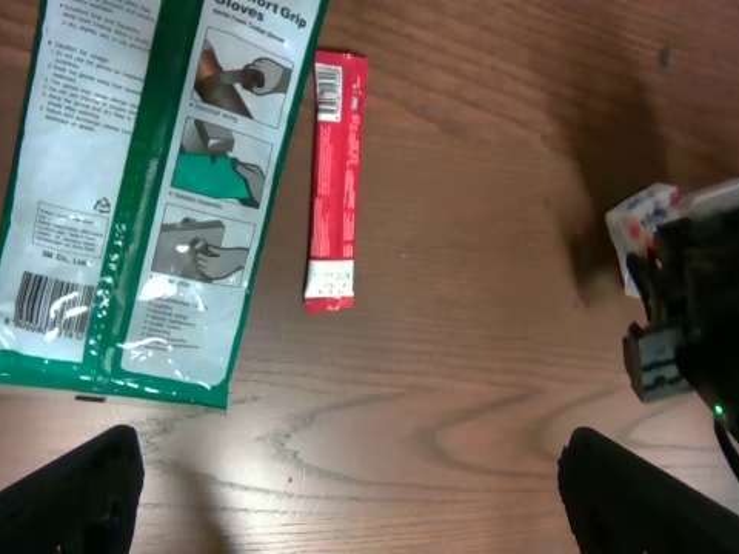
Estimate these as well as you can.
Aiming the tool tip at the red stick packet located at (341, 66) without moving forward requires zero centimetres to the left and five centimetres up.
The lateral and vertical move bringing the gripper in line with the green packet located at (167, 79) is nine centimetres to the left and five centimetres up.
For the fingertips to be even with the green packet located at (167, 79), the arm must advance twenty-one centimetres.
